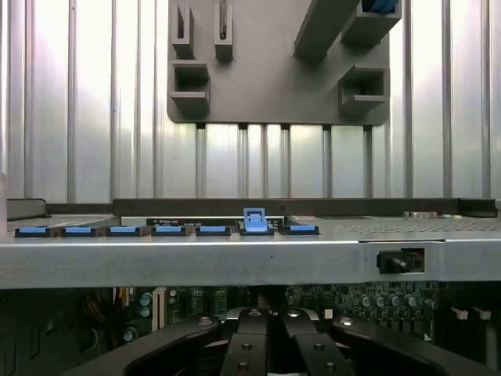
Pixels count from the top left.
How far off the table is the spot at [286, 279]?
Around 16.9 centimetres

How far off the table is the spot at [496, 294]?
Around 3.0 centimetres

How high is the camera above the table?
Around 28.8 centimetres

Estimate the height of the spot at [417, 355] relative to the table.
Around 20.7 centimetres

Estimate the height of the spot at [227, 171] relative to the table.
Around 0.0 centimetres

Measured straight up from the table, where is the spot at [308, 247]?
Around 16.8 centimetres

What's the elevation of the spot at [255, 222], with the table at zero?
Around 13.7 centimetres

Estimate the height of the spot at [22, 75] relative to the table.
Around 0.0 centimetres

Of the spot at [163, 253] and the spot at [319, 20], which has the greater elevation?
The spot at [163, 253]

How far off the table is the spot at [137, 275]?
Around 16.8 centimetres

